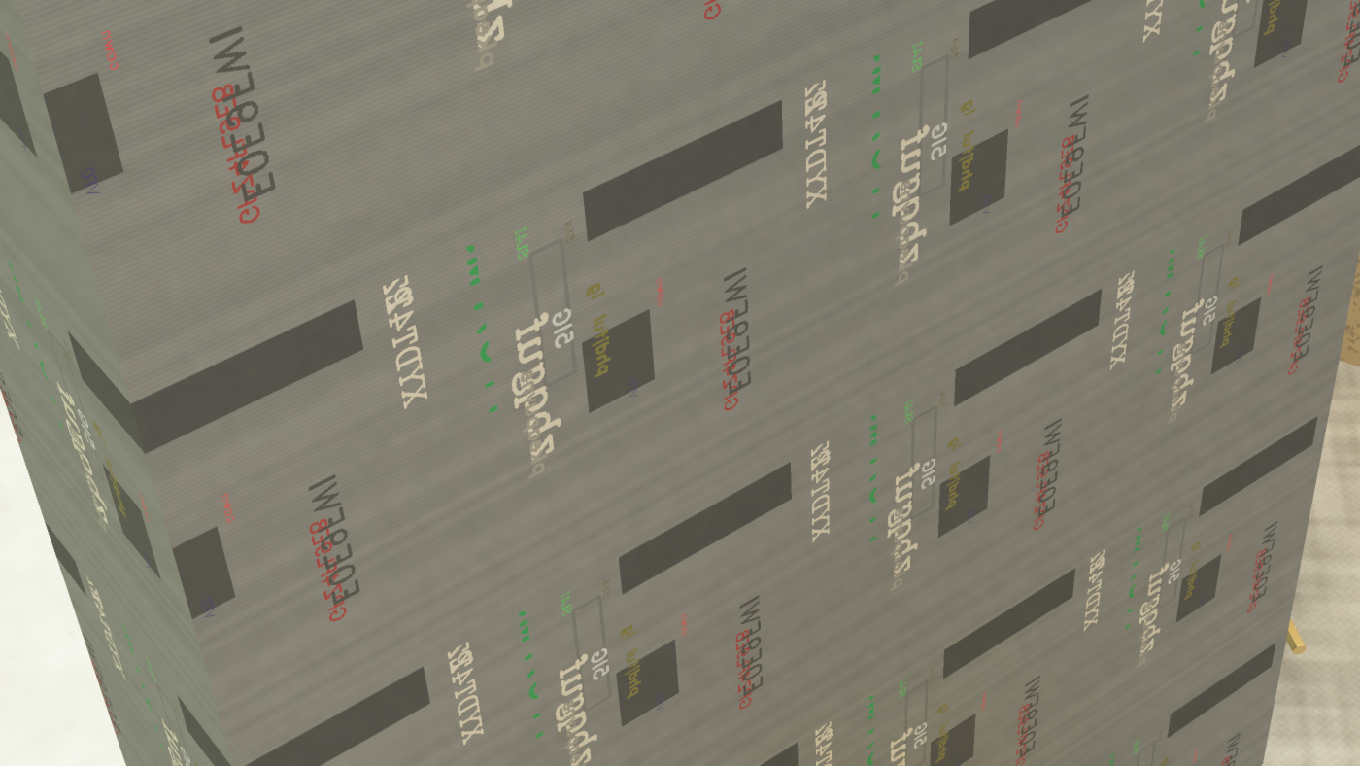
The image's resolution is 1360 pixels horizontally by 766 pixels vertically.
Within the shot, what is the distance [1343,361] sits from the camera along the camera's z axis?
55.8cm

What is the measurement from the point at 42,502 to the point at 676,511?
3.39 inches

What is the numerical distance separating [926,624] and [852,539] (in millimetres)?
32

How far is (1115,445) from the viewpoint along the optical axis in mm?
357

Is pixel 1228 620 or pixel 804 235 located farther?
pixel 1228 620

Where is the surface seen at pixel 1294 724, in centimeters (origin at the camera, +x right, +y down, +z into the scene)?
(13.1, 7.3, 47.0)

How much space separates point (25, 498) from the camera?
1.542m

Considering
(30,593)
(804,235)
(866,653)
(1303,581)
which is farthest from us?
(30,593)

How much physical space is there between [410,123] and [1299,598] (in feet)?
1.056

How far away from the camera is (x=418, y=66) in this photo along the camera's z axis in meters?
0.230

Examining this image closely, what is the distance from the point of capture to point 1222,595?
1.342 feet

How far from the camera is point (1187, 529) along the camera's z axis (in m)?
0.387

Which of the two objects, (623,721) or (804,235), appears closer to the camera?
(804,235)

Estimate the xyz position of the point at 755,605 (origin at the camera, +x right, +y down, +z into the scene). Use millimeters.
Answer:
(11, 32, 318)

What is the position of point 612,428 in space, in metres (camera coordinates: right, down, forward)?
(-0.009, 0.006, 0.279)

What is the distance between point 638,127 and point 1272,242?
14.1cm

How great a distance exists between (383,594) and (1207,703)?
0.215 meters

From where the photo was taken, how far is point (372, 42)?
0.738 feet

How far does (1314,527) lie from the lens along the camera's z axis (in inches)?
20.24

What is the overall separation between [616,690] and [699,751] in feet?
0.088

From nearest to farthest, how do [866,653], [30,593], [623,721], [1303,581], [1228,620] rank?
[623,721], [866,653], [1228,620], [1303,581], [30,593]

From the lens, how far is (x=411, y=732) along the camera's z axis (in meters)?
0.286
